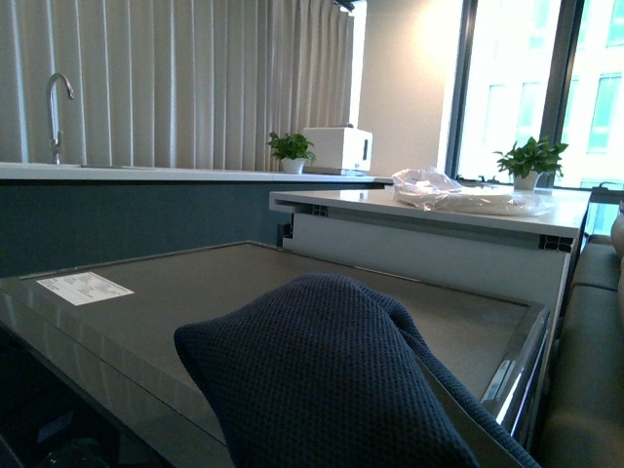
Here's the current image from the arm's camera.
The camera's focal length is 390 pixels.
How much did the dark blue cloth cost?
Can't tell from the photo.
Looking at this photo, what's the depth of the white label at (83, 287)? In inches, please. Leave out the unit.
18.7
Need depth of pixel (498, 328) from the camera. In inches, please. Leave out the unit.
17.6
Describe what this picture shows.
A dark blue textured cloth is draped in the foreground over a grey surface, with white counters, potted plants, a faucet, a plastic bag and tall windows behind it.
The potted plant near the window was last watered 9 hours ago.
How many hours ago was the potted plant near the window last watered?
It was last watered 9 hours ago.
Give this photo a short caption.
Blue cloth in a kitchen-like room
